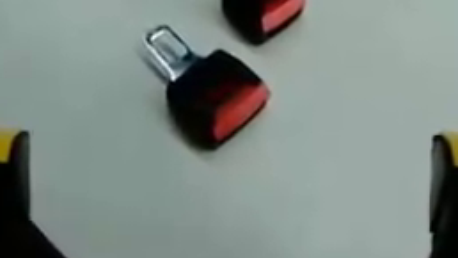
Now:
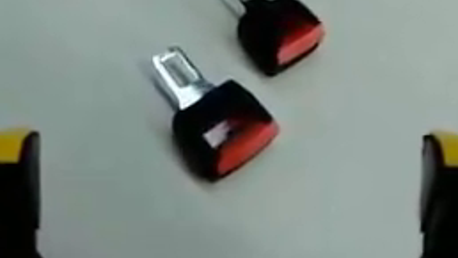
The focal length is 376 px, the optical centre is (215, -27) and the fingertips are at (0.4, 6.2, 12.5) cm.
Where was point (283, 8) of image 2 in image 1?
out of view
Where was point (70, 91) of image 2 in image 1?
[64, 78]
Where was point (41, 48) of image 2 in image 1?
[34, 42]
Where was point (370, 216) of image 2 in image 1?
[371, 175]
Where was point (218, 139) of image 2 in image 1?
[211, 107]
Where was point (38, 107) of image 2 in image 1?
[34, 96]
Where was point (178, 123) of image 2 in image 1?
[171, 95]
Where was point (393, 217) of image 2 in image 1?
[396, 185]
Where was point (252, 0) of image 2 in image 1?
out of view
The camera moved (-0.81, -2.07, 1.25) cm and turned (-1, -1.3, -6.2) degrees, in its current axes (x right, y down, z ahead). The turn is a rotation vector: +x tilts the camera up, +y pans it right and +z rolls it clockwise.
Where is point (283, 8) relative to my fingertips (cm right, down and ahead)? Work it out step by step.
Match in image 1: out of view, so can't triangulate
Estimated depth ~ 26.4 cm
Right of the camera = (x - centre x) * depth / focal length = (283 - 215) * 26.4 / 376 = 4.8 cm
Down from the camera = (y - centre y) * depth / focal length = (8 - (-27)) * 26.4 / 376 = 2.5 cm
From the fingertips = (right, down, depth) - fingertips = (4.8, 2.5, 26.4) - (0.4, 6.2, 12.5) = (4.4, -3.7, 13.9) cm
Is that point where the fingertips would close? no
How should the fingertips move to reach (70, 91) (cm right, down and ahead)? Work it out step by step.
Match in image 1: (64, 78)
Lens distortion: too large to triangulate
Estimated depth ~ 22.0 cm
Right of the camera ~ -9.3 cm
Down from the camera ~ 7.6 cm
From the fingertips = (right, down, depth) - fingertips = (-9.3, 7.6, 22.0) - (0.4, 6.2, 12.5) = (-9.7, 1.4, 9.5) cm
Is that point where the fingertips would close? no
